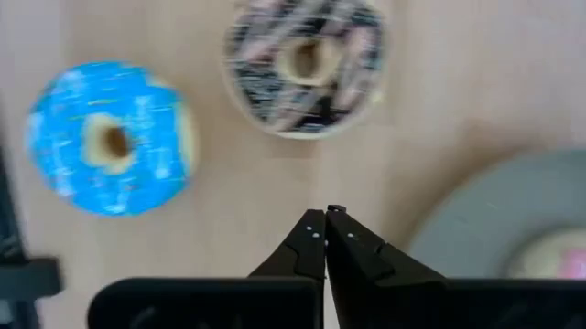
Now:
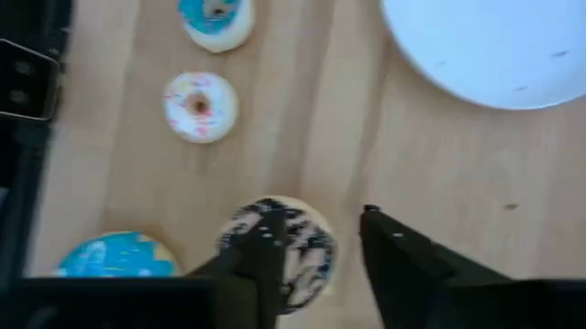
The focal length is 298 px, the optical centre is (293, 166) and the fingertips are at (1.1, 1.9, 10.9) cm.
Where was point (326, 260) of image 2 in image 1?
[375, 44]
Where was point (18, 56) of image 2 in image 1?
out of view
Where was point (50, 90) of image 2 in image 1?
out of view
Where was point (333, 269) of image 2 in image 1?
[384, 62]
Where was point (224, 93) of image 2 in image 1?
out of view
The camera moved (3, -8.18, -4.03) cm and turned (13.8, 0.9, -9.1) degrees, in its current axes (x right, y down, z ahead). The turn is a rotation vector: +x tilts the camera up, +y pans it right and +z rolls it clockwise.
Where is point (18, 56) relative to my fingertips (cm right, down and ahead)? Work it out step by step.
Same point in image 1: out of view, so can't triangulate
Estimated depth: about 17.8 cm
Right of the camera: about -16.6 cm
Down from the camera: about -6.7 cm
Offset = (right, down, depth) - fingertips = (-16.6, -6.7, 17.8) - (1.1, 1.9, 10.9) = (-17.7, -8.6, 6.9) cm
Between the fingers? no
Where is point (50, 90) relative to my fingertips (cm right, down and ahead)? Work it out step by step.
Same point in image 1: out of view, so can't triangulate
Estimated depth: about 20.3 cm
Right of the camera: about -16.8 cm
Down from the camera: about -5.3 cm
Offset = (right, down, depth) - fingertips = (-16.8, -5.3, 20.3) - (1.1, 1.9, 10.9) = (-17.9, -7.2, 9.4) cm
Between the fingers? no
